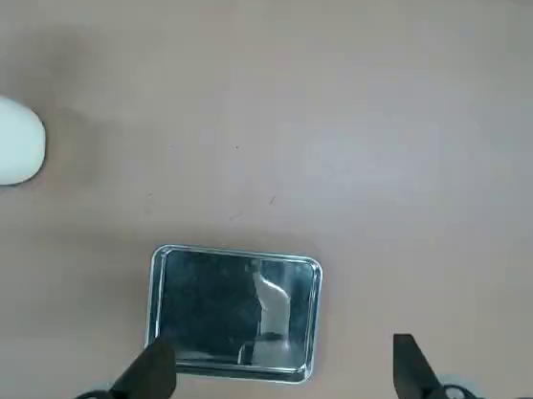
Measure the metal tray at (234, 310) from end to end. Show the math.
True size ≈ 26.5 cm
Opposite edges: (148, 306), (316, 321)
Apparent size = √((316 - 148)² + (321 - 306)²) = 169 px
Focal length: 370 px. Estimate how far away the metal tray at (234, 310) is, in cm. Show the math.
Depth = focal length · true size / apparent size = 370 · 26.5 / 169 = 58.0 cm
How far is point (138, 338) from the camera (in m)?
0.585
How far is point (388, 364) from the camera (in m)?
0.605
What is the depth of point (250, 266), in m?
0.584
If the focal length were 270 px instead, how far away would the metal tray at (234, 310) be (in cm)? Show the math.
Depth = focal length · true size / apparent size = 270 · 26.5 / 169 = 42.3 cm
